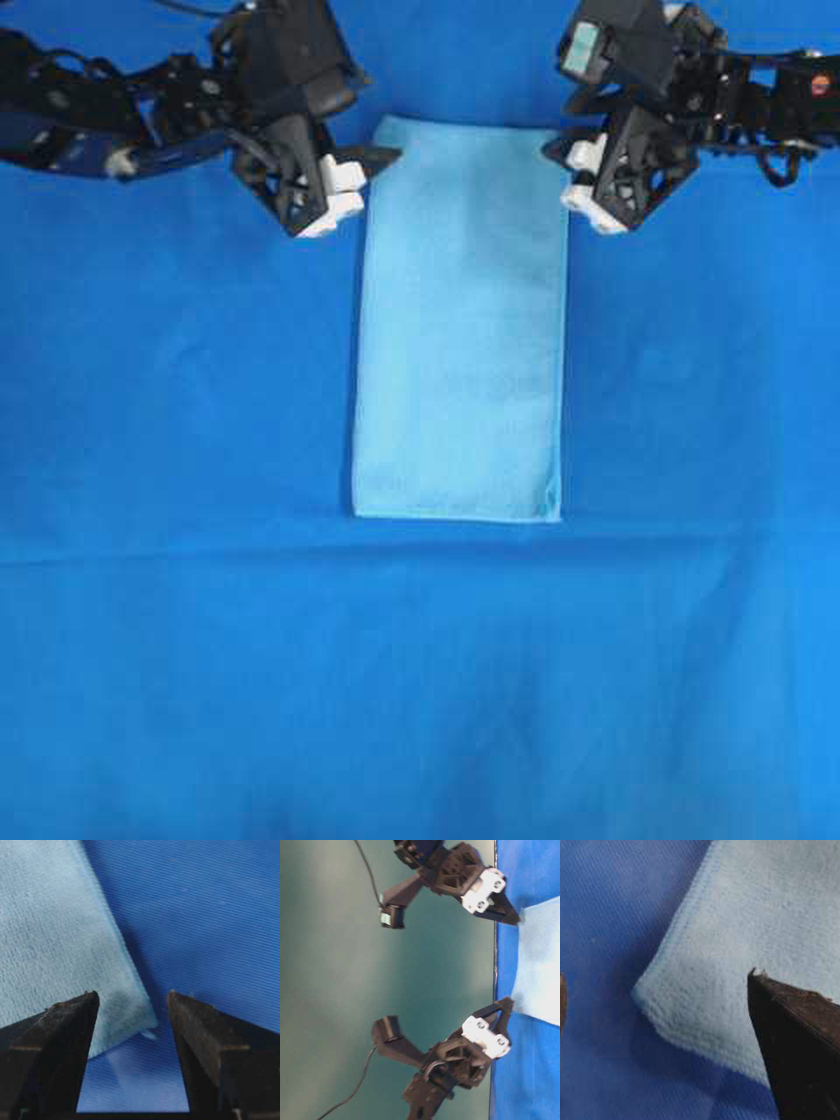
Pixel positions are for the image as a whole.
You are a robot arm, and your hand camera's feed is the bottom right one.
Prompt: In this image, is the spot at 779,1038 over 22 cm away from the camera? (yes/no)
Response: No.

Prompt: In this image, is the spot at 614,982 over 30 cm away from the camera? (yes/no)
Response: No.

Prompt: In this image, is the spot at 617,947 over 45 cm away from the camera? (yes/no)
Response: No.

